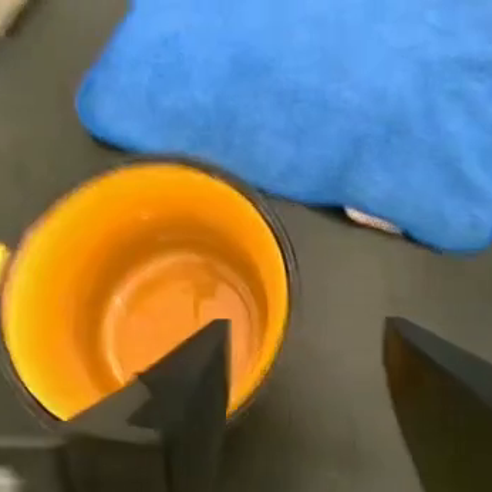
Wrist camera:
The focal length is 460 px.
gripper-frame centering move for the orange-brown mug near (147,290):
Left 0.072 meters and down 0.047 meters
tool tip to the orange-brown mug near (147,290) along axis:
0.129 meters
